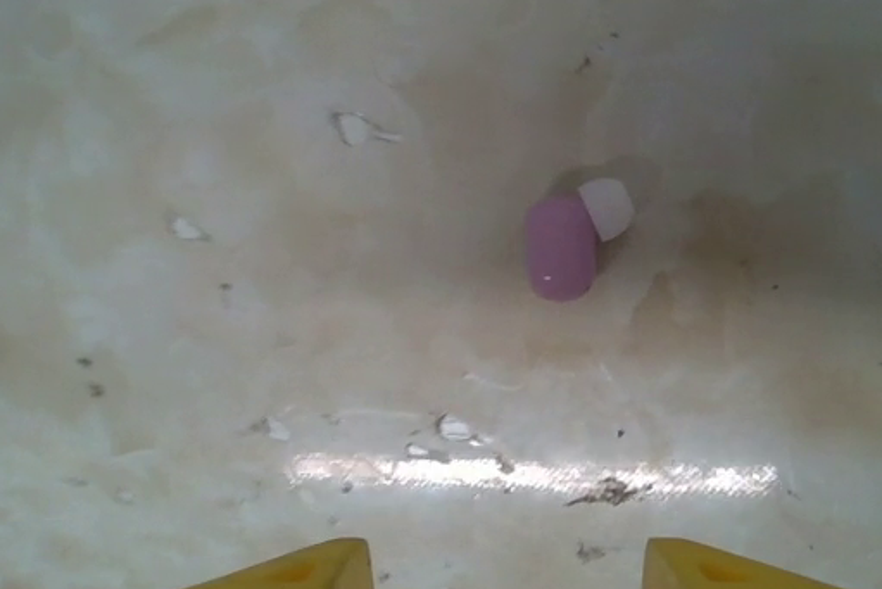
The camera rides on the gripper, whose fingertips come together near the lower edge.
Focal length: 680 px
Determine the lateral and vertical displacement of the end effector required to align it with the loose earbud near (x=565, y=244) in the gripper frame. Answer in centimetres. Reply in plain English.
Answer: The planar move that aligns the end effector with the loose earbud near (x=565, y=244) is 1.2 cm right and 2.7 cm up.
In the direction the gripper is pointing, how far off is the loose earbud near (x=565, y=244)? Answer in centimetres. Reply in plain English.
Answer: Ignoring sideways offset, the loose earbud near (x=565, y=244) is ahead of the fingertips along the tool axis by 5.8 cm.
